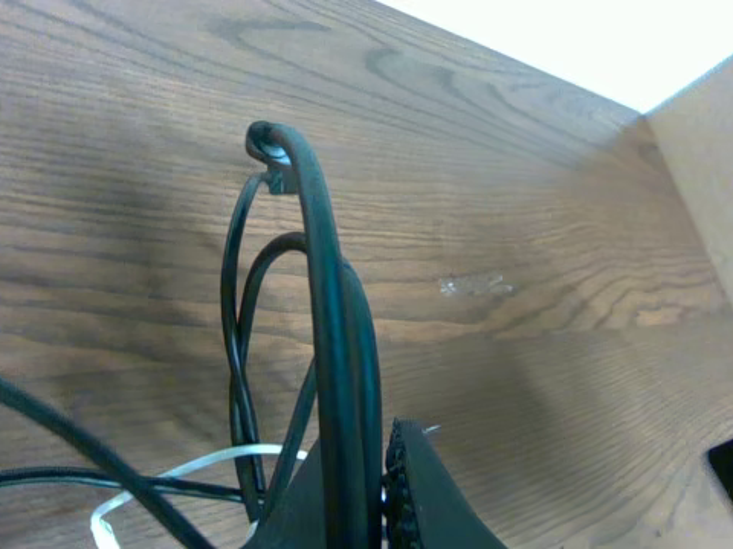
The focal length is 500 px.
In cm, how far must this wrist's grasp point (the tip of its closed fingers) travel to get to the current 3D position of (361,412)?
2.3

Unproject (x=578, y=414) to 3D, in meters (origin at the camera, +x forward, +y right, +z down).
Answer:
(0.413, 0.179, 0.118)

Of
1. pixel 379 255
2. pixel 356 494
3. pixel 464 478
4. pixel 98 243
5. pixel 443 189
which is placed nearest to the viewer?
pixel 356 494

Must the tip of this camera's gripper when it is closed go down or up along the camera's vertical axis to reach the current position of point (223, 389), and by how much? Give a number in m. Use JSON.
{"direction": "down", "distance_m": 0.027}

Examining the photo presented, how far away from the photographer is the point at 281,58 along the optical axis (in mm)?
387

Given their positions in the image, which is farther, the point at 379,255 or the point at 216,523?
the point at 379,255

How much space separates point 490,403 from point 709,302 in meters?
0.474

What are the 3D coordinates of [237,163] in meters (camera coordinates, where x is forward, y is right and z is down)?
(0.325, -0.084, -0.072)

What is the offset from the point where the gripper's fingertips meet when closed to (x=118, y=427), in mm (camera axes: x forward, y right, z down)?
(134, -115, 37)

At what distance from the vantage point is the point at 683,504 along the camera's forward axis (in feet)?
1.464

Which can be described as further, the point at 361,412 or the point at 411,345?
the point at 411,345

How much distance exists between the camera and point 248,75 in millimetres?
361

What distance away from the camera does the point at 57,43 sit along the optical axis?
28.8 cm

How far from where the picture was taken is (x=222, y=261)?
291 mm

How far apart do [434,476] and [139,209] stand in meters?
0.255

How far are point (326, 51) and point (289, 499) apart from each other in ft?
1.373

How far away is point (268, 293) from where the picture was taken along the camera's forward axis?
0.981 ft

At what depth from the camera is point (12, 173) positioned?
0.813 feet

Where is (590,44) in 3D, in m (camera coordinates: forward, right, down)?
(0.632, 0.290, -0.297)

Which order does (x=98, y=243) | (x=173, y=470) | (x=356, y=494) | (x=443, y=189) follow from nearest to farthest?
(x=356, y=494)
(x=173, y=470)
(x=98, y=243)
(x=443, y=189)

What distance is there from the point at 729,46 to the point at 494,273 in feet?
1.926

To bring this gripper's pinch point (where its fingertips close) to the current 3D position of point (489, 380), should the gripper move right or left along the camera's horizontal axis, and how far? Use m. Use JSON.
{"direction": "right", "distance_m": 0.092}

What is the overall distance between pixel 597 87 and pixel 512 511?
0.633m

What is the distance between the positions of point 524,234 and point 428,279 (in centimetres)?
14.9

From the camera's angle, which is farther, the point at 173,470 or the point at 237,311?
the point at 237,311

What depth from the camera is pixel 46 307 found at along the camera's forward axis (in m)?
0.233

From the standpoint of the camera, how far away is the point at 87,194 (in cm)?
26.4
